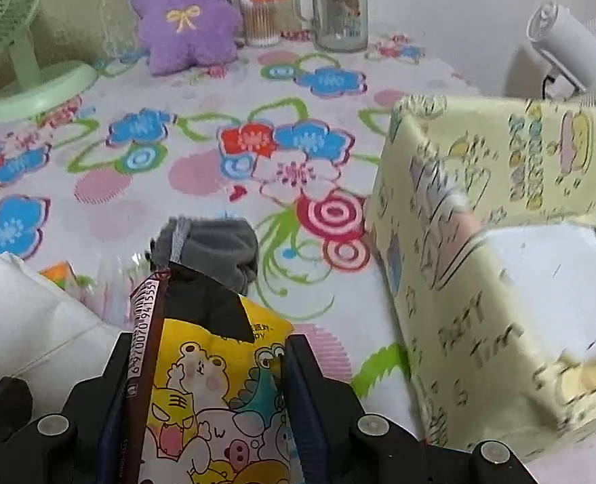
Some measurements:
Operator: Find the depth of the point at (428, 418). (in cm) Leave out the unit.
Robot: 16.2
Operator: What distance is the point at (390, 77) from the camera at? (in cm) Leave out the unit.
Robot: 46.0
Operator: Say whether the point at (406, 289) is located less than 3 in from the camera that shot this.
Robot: Nope
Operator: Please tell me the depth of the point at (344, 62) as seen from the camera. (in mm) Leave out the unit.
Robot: 497
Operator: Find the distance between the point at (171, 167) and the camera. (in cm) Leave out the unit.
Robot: 33.1
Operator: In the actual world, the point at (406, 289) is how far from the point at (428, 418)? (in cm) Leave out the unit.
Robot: 5.9
